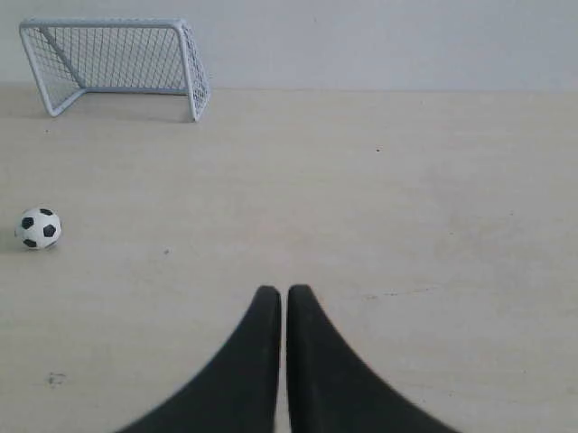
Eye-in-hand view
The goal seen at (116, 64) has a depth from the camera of 0.647 m.
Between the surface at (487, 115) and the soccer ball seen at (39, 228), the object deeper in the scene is the surface at (487, 115).
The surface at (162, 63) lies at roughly 0.642 m from the camera.
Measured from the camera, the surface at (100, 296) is 0.353 m away.
